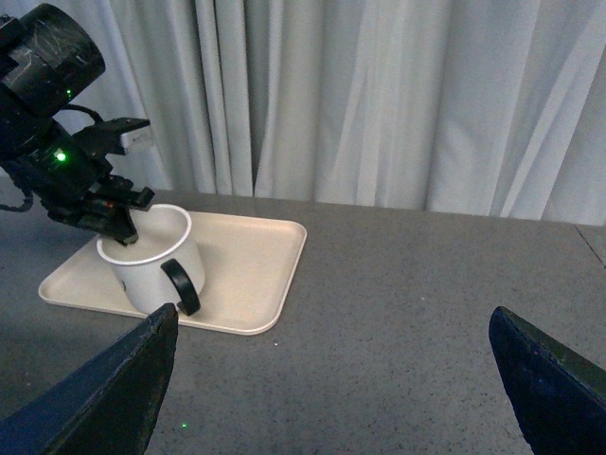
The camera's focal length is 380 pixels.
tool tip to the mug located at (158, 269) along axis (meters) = 0.234
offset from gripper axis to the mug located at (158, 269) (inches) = left by 6.1, down by 6.1
